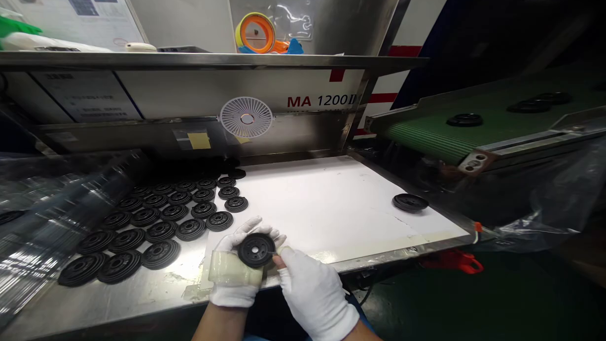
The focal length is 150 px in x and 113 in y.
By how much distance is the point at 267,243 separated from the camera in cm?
27.5

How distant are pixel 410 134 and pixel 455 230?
0.327 metres

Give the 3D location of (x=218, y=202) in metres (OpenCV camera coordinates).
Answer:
(-0.241, 0.121, 0.406)

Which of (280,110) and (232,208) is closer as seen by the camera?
(232,208)

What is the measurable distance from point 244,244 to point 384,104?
1008mm

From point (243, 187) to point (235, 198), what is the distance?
7.7 centimetres

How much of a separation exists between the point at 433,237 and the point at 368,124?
480 mm

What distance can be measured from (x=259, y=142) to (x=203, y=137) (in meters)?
0.218

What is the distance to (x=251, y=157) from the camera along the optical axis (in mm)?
743

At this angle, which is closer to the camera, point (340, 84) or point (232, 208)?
point (232, 208)

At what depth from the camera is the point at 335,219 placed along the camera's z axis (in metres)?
0.402

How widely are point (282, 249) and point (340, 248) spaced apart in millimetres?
140

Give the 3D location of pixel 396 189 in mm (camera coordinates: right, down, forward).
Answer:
(274, 77, 537)

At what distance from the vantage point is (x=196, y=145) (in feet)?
1.761

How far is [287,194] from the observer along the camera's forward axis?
1.521 ft

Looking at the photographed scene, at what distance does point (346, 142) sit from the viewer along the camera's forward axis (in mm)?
780

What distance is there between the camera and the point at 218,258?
0.208 m

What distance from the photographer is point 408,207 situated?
1.499 ft

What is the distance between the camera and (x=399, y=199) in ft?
1.554

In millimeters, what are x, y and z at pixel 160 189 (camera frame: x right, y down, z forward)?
(-437, 80, 402)
